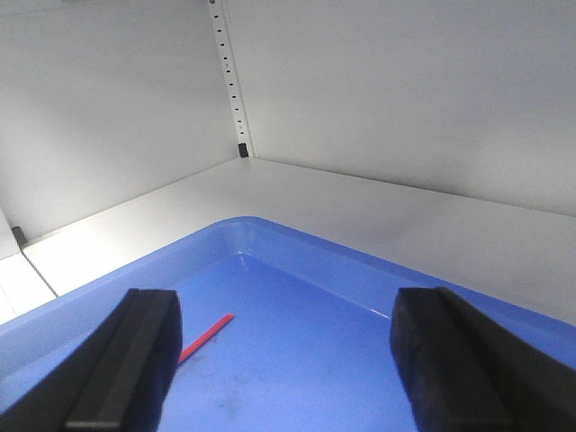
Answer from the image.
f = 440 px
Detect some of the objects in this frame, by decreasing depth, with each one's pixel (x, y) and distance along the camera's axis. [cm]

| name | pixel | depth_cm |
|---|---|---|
| red stick | [192, 348] | 30.1 |
| blue plastic bin | [305, 347] | 28.6 |

